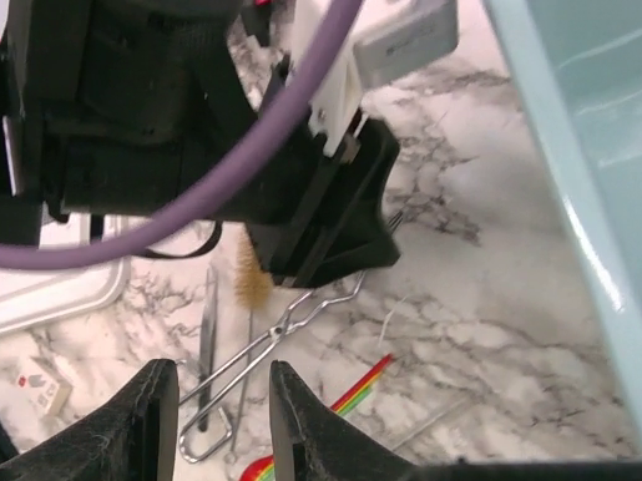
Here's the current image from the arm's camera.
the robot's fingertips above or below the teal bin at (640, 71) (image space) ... below
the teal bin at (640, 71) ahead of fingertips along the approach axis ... 19 cm
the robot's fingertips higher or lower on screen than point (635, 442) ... higher
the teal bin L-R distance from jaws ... right: 21 cm
